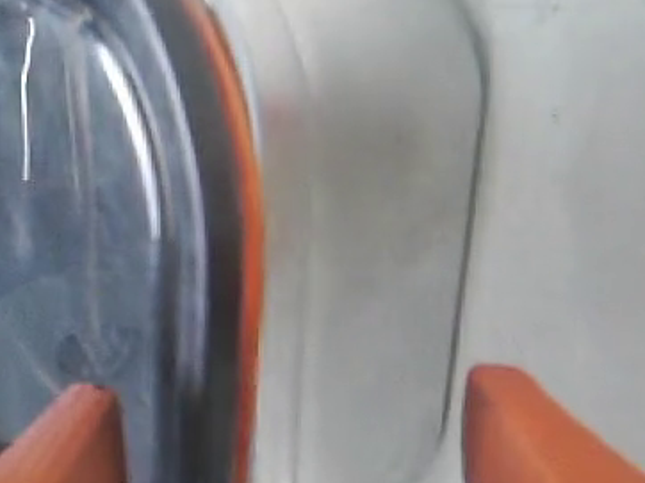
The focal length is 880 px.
range to point [246, 257] - 117 millimetres
point [553, 266] depth estimate - 161 millimetres
point [214, 161]-point [471, 4] closer to camera - point [214, 161]
estimated depth of point [640, 79] - 137 millimetres
depth order point [576, 433] vs point [366, 211] - farther - point [366, 211]
est. distance point [576, 433] to point [366, 211] - 58 millimetres
spatial distance point [553, 266] to point [214, 161] - 75 millimetres
